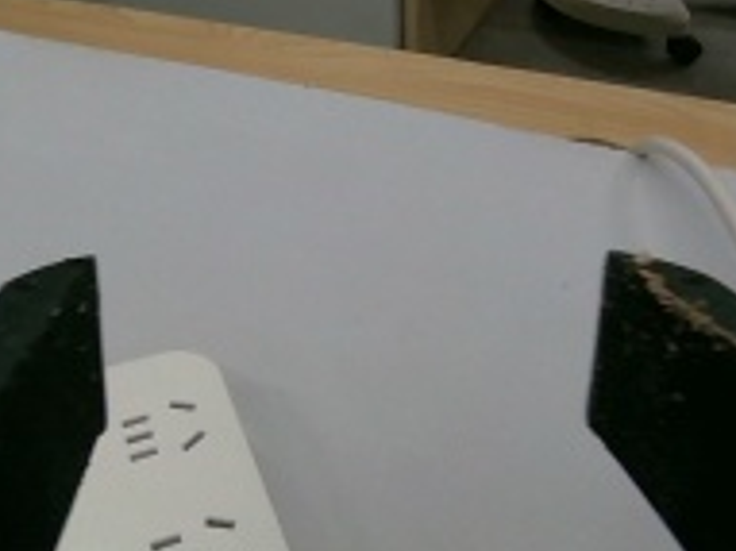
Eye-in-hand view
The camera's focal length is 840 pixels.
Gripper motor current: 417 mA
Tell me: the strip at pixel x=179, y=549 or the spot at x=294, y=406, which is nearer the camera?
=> the strip at pixel x=179, y=549
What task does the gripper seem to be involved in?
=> The open gripper seems to be working near a power strip on a table, perhaps to pick it up or plug something in.
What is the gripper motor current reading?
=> The gripper motor current is 417 mA.
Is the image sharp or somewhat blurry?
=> Somewhat blurry
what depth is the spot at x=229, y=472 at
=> The depth is 22.2 cm.
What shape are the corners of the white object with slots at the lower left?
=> The visible corners are rounded.
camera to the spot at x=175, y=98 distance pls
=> Its depth is about 44.3 cm.
